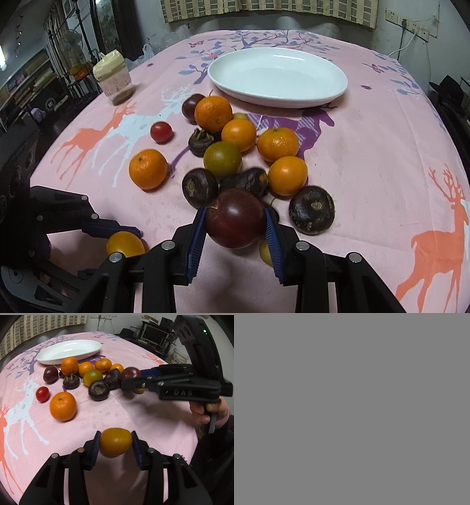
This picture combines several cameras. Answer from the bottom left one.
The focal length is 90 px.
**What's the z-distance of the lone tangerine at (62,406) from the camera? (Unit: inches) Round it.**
Around 4 in.

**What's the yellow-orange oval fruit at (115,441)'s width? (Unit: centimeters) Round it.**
Just about 4 cm.

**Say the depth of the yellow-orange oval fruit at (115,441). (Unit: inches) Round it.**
4 in or so.

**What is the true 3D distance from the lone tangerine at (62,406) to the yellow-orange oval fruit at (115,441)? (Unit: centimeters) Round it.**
It comes to 8 cm.

